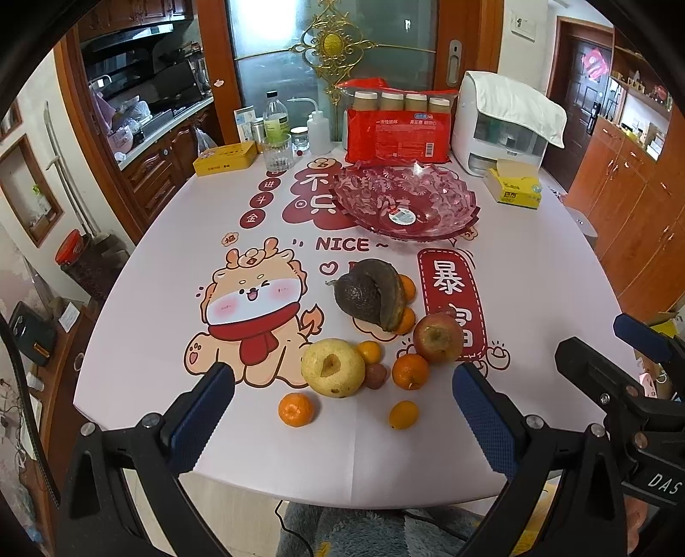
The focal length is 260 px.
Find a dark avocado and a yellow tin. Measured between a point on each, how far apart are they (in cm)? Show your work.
Dark avocado: pixel (364, 296), depth ≈ 33.4 cm
Yellow tin: pixel (225, 159), depth ≈ 63.1 cm
Difference across the image ≈ 52.3 cm
Depth difference = 63.1 - 33.4 = 29.7 cm
Distance = √(difference across the image² + depth difference²) = √(52.3² + 29.7²) = 60.1 cm
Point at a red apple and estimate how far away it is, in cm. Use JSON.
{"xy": [438, 337], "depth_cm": 29.4}
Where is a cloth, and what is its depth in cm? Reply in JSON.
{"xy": [519, 102], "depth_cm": 40.0}
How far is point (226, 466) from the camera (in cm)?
24.9
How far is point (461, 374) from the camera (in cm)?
10.0
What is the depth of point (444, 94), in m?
0.506
